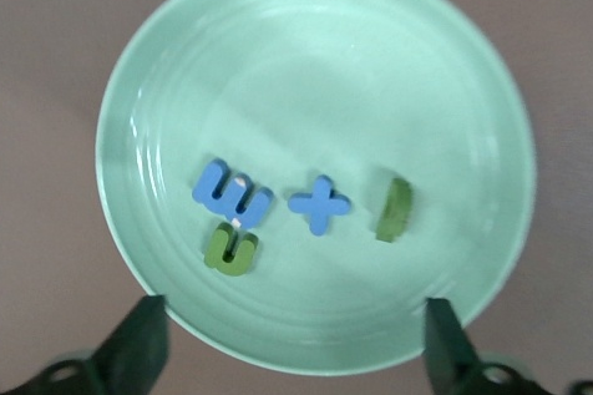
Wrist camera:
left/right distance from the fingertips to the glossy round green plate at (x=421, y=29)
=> 52mm to the right, approximately.
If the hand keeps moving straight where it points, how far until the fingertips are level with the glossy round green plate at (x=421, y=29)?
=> About 56mm.
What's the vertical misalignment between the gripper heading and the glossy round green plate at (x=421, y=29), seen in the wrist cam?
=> Roughly 109mm up.
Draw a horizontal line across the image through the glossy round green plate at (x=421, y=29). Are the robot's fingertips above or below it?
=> The robot's fingertips appear below the glossy round green plate at (x=421, y=29) in the image.
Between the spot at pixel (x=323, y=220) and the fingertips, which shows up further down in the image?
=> The fingertips are further down in the image.
